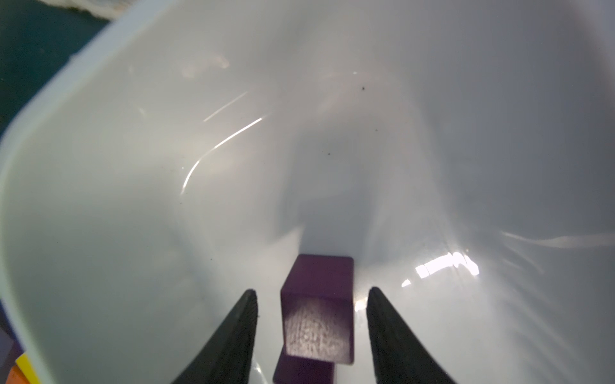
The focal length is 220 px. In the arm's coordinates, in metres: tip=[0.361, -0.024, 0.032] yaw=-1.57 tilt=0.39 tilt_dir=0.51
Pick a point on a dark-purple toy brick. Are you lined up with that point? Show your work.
Dark-purple toy brick: at (315, 299)
Where the gripper would land: (308, 303)
Offset right in the picture ~ 0.005 m
Offset up in the picture ~ 0.012 m
Picture right, in the arm's axes = (cos(yaw), sin(yaw)) = (cos(-1.57), sin(-1.57)) = (0.001, -1.000)
Picture up, in the arm's axes = (-sin(yaw), cos(yaw)) = (1.000, 0.001)
Move = offset right * picture right + offset up * picture up = 0.005 * (0.001, -1.000) + 0.012 * (1.000, 0.001) = (0.012, -0.005) m
Goal = tip + move = (0.361, -0.024) + (0.012, -0.005) = (0.373, -0.029) m
Length of the move = sqrt(0.012**2 + (-0.005)**2) = 0.013 m
Lined up (within 0.02 m)? 0.013 < 0.02, so yes
